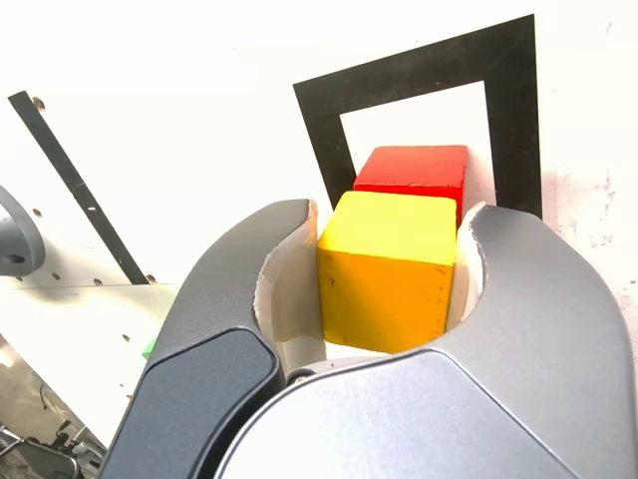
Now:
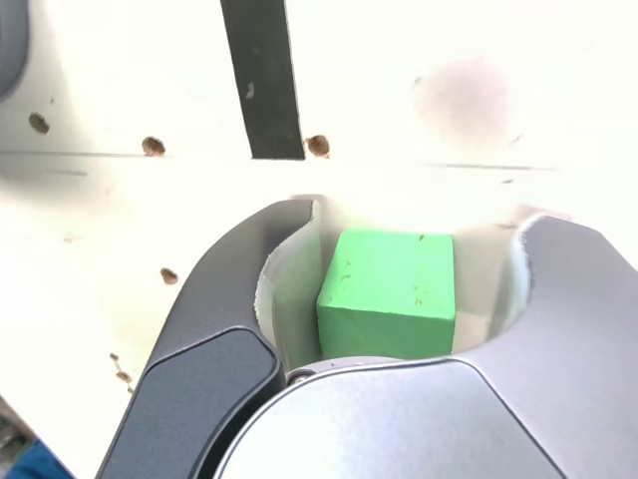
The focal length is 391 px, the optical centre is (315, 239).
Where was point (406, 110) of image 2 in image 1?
[170, 264]
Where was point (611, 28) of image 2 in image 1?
[210, 236]
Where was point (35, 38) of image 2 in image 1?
[46, 247]
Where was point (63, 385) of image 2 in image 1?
[105, 406]
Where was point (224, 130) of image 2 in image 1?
[118, 274]
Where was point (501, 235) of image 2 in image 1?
hidden
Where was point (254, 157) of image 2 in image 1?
[132, 284]
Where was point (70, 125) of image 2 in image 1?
[66, 276]
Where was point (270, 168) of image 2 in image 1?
[140, 287]
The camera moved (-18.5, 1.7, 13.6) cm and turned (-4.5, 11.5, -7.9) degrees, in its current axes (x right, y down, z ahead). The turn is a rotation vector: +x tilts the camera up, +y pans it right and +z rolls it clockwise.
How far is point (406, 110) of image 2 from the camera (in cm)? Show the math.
In image 1: (170, 264)
Lens distortion: small
With the camera's turn undone = (170, 264) rotated by (4.5, -11.5, 7.9) degrees = (72, 206)
Shift in x = 72 − 406 = -334 px
Pixels from centre = 72 − 315 = -243 px
Depth = (focal length × move right − pixels from centre × move ahead) ÷ shift = (391 × (-18.5) − (-243) × 13.6) ÷ (-334) = (-7233.5 − (-3304.8)) ÷ (-334) = -3928.7 ÷ (-334) = 11.8 cm
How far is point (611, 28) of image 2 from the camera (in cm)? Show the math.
In image 1: (210, 236)
Lens distortion: small
With the camera's turn undone = (210, 236) rotated by (4.5, -11.5, 7.9) degrees = (123, 182)
Shift in x = 123 − 611 = -488 px
Pixels from centre = 123 − 315 = -192 px
Depth = (focal length × move right − pixels from centre × move ahead) ÷ shift = (391 × (-18.5) − (-192) × 13.6) ÷ (-488) = (-7233.5 − (-2611.2)) ÷ (-488) = -4622.3 ÷ (-488) = 9.5 cm
